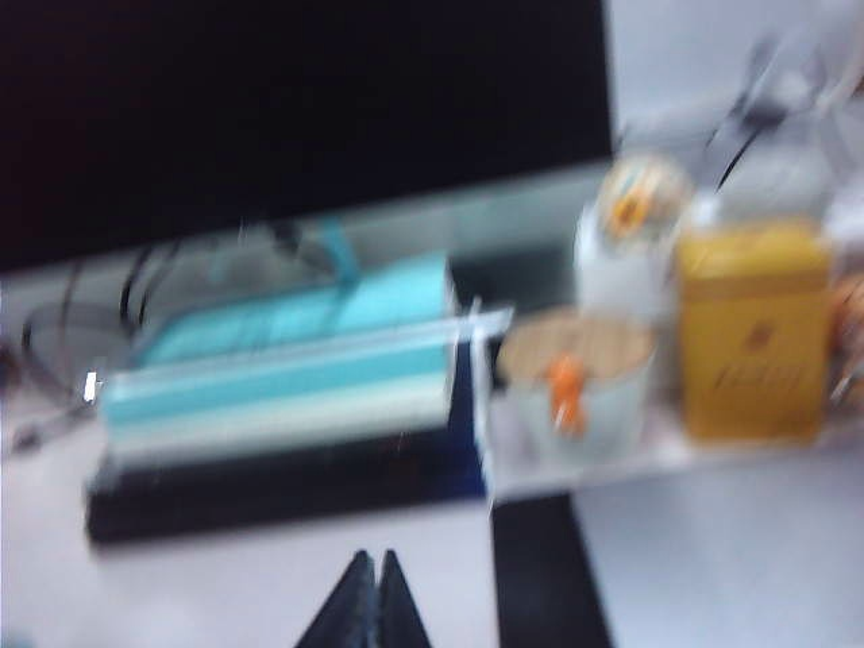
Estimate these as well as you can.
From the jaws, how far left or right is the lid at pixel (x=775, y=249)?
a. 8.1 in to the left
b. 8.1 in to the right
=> b
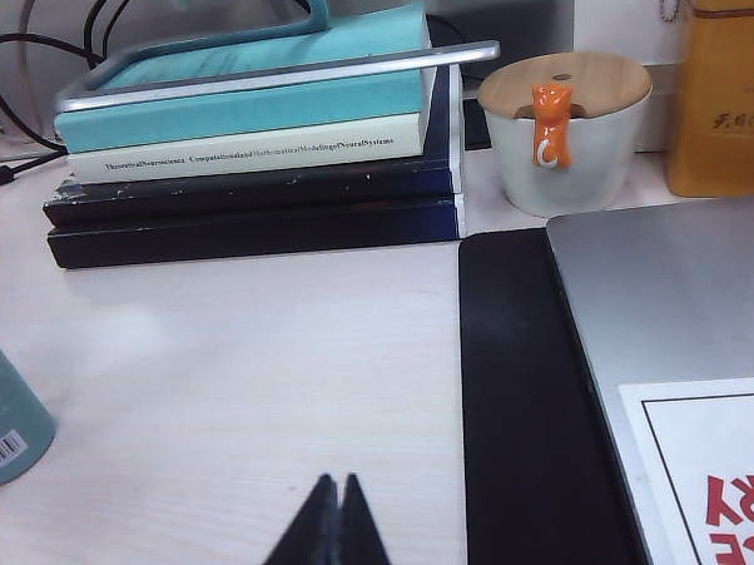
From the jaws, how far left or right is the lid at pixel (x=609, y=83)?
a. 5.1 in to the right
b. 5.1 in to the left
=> a
